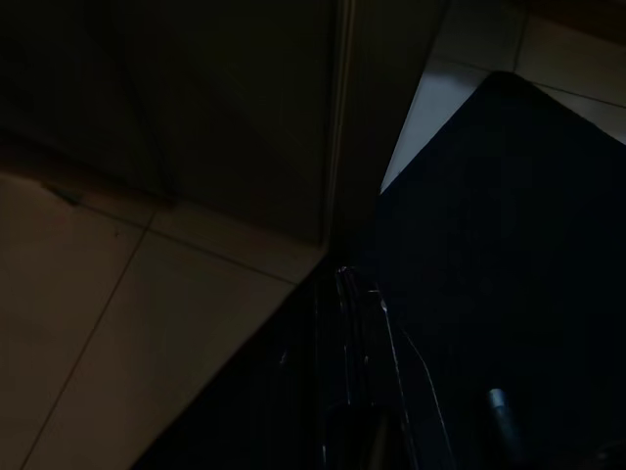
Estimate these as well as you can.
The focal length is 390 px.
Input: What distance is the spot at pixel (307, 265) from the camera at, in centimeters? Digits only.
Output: 75.3
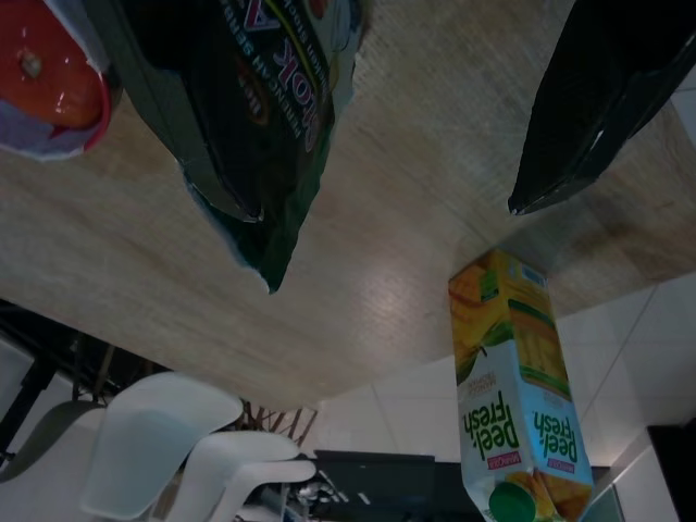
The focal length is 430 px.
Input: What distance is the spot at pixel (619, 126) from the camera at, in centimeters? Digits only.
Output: 7.4
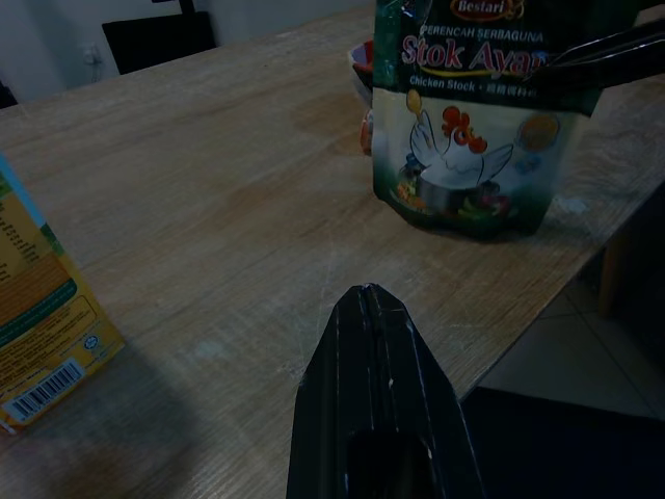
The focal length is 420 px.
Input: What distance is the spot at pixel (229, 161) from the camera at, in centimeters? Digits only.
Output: 40.7
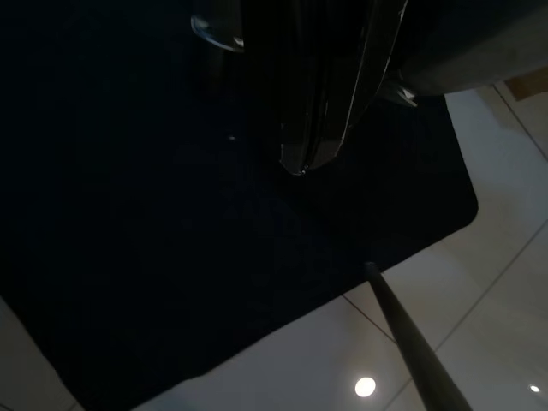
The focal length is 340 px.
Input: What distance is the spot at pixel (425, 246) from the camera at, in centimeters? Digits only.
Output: 81.0
